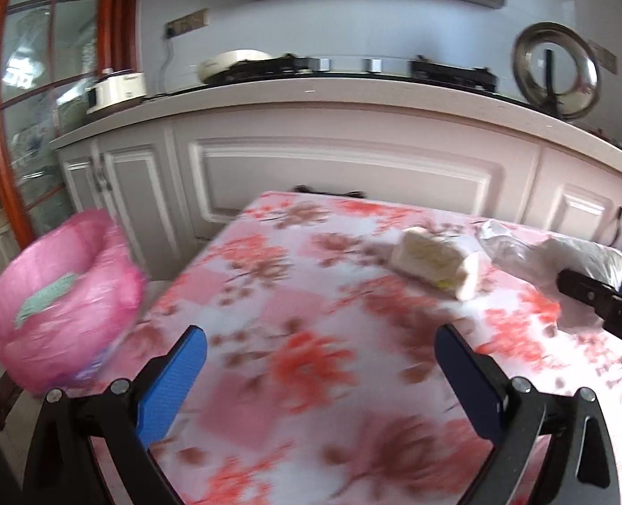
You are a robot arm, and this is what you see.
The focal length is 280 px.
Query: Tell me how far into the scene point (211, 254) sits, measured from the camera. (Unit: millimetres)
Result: 341 millimetres
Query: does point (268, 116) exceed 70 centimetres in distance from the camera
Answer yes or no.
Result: No
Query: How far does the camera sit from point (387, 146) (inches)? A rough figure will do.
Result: 16 inches
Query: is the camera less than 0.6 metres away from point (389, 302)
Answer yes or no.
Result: Yes
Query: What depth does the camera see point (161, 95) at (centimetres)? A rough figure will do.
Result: 95 centimetres
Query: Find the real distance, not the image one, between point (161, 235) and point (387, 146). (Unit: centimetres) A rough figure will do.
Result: 67 centimetres
